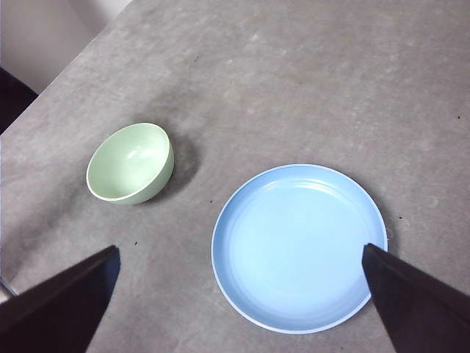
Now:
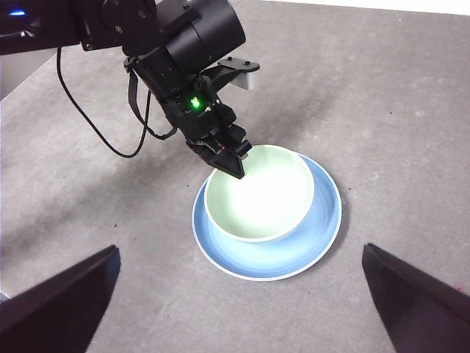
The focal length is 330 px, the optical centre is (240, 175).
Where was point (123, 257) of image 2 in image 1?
[141, 280]
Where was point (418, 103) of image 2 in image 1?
out of view
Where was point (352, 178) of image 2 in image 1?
[404, 203]
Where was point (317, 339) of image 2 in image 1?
out of view
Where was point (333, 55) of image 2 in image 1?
[388, 40]
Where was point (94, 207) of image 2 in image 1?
[116, 220]
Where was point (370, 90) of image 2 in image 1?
[433, 87]
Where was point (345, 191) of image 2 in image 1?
[394, 220]
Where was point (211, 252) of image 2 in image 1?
[230, 288]
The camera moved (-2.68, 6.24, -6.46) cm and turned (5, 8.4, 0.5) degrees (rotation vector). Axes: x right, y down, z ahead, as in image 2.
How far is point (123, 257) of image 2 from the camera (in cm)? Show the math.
Same point in image 1: (141, 280)
Lens distortion: small
With the camera's turn undone = (141, 280) rotated by (-5, -8.4, -0.5) degrees = (82, 321)
Parallax in y = 321 - 257 = 64 px
Pixels from centre = 321 - 175 = 146 px
Depth = (focal length * move down - pixels from centre * move ahead) / parallax = (330 * 6.24 - 146 * (-6.46)) / 64 = (2059.2 - (-943.16)) / 64 = 3002.36 / 64 = 46.9 cm
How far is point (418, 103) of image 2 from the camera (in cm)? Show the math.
Same point in image 1: out of view, so can't triangulate
Estimated depth ~ 52.8 cm
